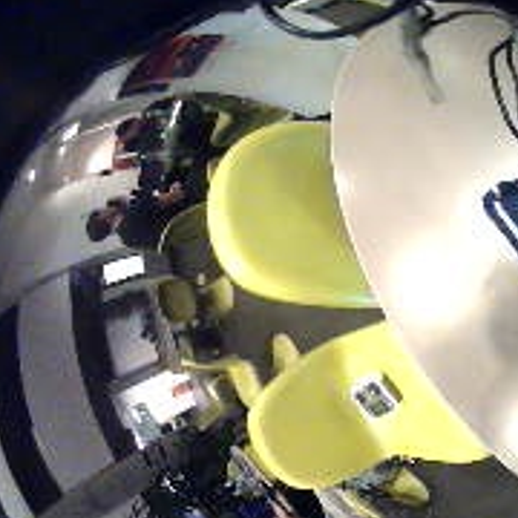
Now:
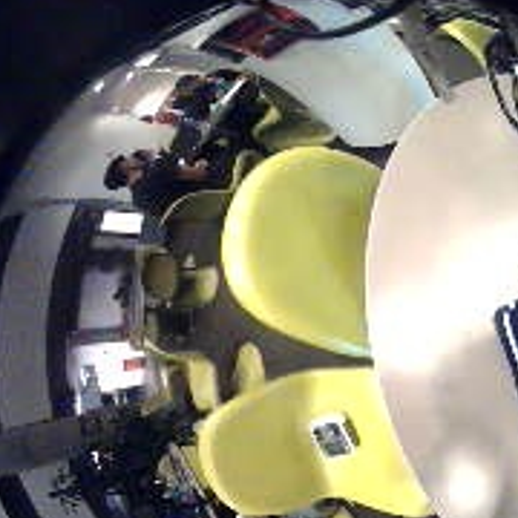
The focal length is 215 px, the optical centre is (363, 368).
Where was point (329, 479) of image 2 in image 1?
[380, 438]
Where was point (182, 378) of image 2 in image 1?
[228, 384]
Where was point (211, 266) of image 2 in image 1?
[221, 275]
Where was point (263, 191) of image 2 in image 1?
[233, 181]
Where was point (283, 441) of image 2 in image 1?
[329, 412]
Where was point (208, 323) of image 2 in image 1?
[236, 328]
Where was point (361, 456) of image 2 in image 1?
[405, 409]
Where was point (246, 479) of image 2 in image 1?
[301, 454]
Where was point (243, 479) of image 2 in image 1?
[297, 453]
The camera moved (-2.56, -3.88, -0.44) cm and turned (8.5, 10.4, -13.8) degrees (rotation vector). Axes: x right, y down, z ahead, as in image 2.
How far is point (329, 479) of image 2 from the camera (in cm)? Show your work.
Match in image 1: (380, 438)
Lens distortion: too large to triangulate
Depth ≈ 76.2 cm
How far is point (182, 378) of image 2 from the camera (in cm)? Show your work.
Match in image 1: (228, 384)
Lens distortion: too large to triangulate
Depth ≈ 223.7 cm
